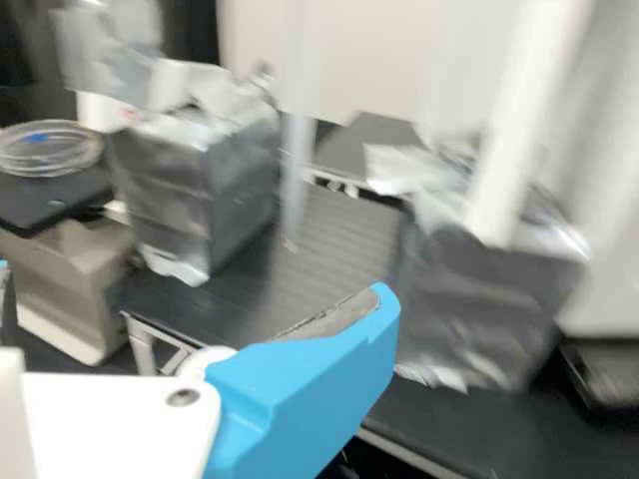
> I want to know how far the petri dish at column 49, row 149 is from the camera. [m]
roughly 0.432 meters
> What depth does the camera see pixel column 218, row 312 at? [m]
roughly 0.338 meters
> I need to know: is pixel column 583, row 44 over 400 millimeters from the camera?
no
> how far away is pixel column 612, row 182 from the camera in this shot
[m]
roughly 0.235 meters
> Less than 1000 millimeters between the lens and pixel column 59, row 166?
yes
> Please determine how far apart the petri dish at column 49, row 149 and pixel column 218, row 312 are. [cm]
roughly 25.5 centimeters
